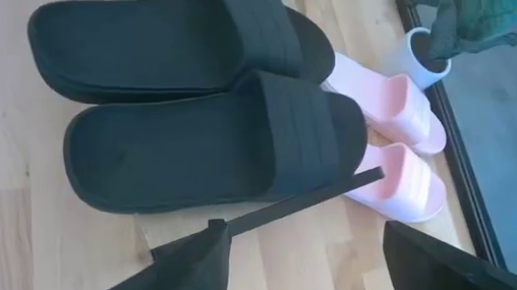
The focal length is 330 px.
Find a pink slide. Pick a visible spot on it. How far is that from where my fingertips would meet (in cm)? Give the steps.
Where the fingertips would meet: at (311, 237), depth: about 10.9 cm
Pink slide: at (406, 196), depth: about 46.8 cm
Forward = object depth - fingertip depth = 46.8 - 10.9 = 35.9 cm
Right of the fingertips: about 17.1 cm
Down from the fingertips: about 0.3 cm
Distance = sqrt(forward^2 + right^2 + down^2) = sqrt(35.9^2 + 17.1^2 + 0.3^2) = 39.8 cm
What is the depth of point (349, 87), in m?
0.52
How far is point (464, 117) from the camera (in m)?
2.05
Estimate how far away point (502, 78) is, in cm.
232.6
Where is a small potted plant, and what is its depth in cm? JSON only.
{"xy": [469, 23], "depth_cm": 44.3}
